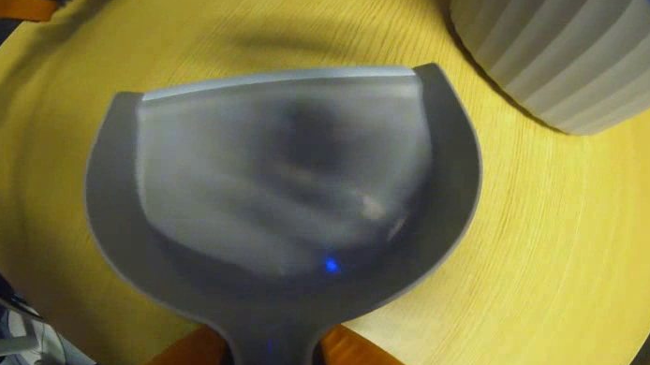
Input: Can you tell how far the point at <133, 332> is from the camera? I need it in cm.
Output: About 13.5 cm.
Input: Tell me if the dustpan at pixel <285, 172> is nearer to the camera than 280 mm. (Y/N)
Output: Y.
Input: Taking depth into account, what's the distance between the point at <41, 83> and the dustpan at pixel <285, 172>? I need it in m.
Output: About 0.286 m.
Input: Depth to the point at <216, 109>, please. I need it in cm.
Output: About 17.2 cm.
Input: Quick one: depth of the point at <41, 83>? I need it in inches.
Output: About 7.3 in.
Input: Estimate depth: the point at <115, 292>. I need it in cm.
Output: About 14.2 cm.
